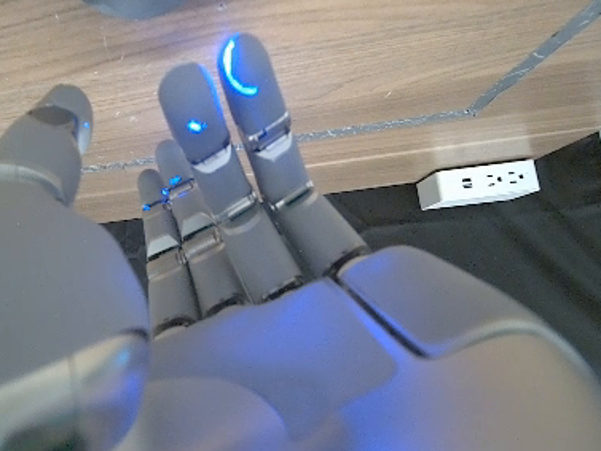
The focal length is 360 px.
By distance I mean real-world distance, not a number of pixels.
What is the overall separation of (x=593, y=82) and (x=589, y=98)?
3.8cm

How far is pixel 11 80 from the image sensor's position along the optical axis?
190mm

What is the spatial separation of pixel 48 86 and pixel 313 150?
274 millimetres

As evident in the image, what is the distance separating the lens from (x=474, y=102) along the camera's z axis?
37.0cm

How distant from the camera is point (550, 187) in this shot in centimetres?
64.6

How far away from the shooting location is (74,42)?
0.576 feet

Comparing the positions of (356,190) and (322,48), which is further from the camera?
(356,190)

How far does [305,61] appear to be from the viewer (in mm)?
246

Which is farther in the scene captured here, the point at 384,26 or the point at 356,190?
the point at 356,190

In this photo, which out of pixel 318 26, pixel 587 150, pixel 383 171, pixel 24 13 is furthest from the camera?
pixel 587 150

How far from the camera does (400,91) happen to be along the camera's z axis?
320mm

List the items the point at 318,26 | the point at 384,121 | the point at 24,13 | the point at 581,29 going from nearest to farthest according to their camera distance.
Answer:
1. the point at 24,13
2. the point at 318,26
3. the point at 581,29
4. the point at 384,121

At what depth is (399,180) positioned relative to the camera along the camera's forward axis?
627 mm

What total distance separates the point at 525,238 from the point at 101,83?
2.132 feet

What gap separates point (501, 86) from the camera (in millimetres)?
351

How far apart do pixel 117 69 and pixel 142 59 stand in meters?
0.019

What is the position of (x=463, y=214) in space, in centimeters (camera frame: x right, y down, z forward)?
(25.3, -1.7, 66.0)

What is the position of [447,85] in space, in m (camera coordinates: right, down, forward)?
(0.114, -0.105, 0.326)

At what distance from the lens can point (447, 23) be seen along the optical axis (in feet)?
0.797

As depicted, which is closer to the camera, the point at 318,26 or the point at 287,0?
the point at 287,0

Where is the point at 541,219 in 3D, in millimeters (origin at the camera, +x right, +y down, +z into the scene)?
(357, -9, 652)

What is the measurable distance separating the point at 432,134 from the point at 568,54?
0.443 feet

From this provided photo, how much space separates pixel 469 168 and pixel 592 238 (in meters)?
0.203
